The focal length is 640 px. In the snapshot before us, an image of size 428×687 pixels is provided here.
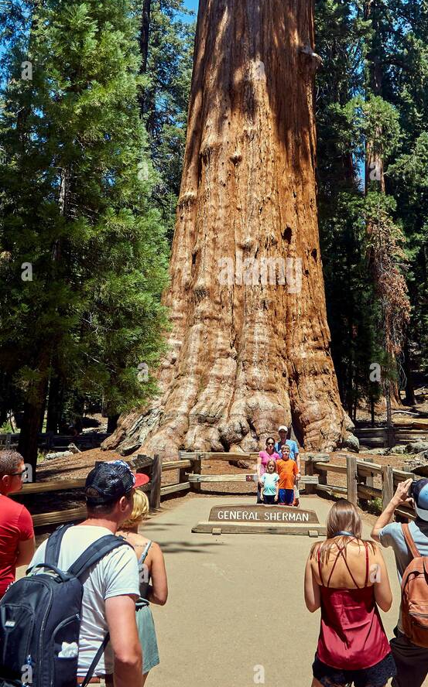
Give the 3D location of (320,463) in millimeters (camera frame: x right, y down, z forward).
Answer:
(2258, 2521, 13594)

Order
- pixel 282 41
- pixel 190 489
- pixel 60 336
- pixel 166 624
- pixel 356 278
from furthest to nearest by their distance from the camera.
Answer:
pixel 356 278
pixel 282 41
pixel 190 489
pixel 60 336
pixel 166 624

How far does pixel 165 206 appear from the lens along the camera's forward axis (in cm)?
2788

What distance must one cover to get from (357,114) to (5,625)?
27.0m

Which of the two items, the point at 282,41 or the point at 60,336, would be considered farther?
the point at 282,41

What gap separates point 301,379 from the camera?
16.4 m

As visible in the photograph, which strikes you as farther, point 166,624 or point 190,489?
point 190,489

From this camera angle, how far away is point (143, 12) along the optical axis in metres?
29.9

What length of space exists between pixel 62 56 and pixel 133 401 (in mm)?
6332

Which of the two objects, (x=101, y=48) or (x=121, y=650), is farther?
(x=101, y=48)

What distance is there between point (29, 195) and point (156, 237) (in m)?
2.77

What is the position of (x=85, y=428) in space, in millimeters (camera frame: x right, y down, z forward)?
(-6682, 4431, 34647)

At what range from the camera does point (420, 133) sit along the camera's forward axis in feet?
114

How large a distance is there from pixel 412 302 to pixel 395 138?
1177cm

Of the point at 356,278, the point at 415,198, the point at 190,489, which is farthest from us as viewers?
the point at 415,198

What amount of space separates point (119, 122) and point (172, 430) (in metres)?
6.96

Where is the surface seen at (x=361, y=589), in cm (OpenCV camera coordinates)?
(74, 122, 324)

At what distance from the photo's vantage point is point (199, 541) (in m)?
9.66

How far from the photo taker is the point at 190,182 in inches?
702

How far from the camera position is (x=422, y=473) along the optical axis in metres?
10.5

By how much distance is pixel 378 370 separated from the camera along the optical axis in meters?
24.3

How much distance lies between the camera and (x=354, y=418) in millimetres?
30322

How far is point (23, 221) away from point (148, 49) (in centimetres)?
2406
